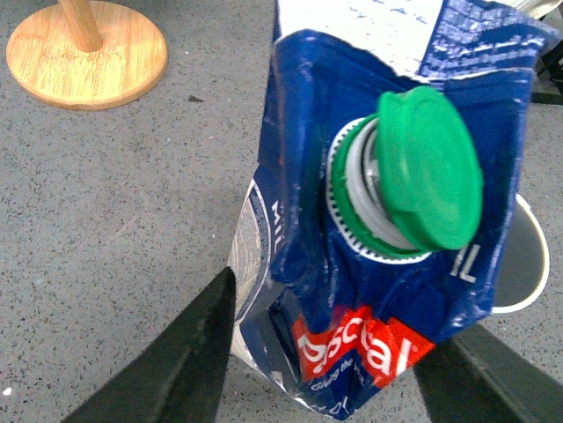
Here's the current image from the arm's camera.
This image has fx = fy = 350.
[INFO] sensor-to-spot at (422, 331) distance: 6.9cm
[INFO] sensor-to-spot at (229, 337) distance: 9.2cm
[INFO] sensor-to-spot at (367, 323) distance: 7.6cm
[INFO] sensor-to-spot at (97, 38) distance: 30.4cm
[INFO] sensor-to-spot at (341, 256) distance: 6.8cm
